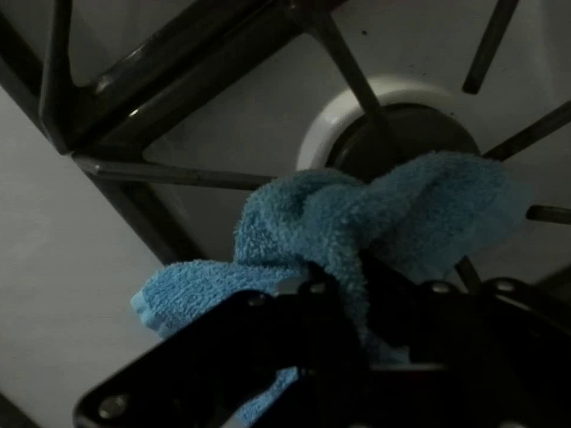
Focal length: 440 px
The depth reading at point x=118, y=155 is 210 millimeters.
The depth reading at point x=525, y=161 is 255 millimeters.
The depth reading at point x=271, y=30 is 205 millimeters.
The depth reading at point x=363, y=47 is 229 millimeters.
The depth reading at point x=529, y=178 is 259 millimeters.
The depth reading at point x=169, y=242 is 235 millimeters.
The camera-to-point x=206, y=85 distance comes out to 214 millimeters.
